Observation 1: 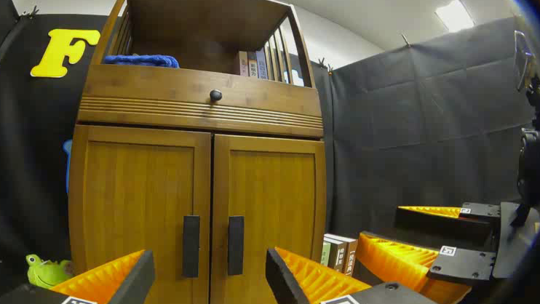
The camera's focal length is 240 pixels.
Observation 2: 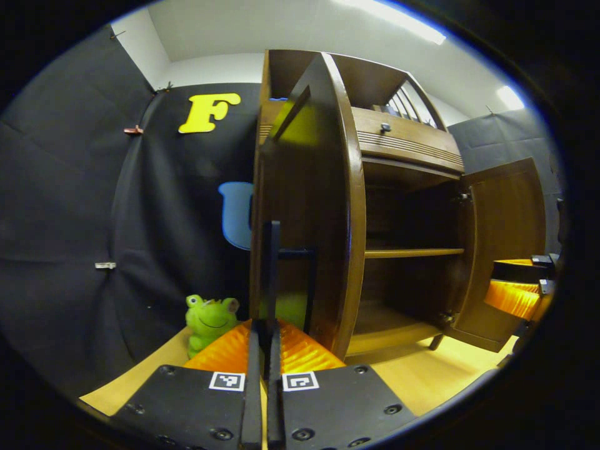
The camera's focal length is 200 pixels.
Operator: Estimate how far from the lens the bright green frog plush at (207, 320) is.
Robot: 398 millimeters
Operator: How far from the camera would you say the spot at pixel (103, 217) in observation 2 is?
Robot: 501 millimeters
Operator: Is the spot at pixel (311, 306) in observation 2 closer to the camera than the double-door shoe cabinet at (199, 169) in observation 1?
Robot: yes
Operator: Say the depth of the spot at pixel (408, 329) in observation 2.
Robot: 480 millimeters
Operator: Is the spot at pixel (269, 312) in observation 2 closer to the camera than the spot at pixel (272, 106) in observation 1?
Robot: yes
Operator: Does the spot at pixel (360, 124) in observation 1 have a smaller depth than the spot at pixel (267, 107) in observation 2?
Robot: no
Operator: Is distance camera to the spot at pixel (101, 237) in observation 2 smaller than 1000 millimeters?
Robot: yes
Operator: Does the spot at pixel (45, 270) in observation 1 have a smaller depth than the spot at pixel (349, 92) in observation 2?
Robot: yes
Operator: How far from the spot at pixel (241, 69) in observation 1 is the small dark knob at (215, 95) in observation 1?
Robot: 427 millimeters
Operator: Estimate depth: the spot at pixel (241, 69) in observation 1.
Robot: 827 millimeters
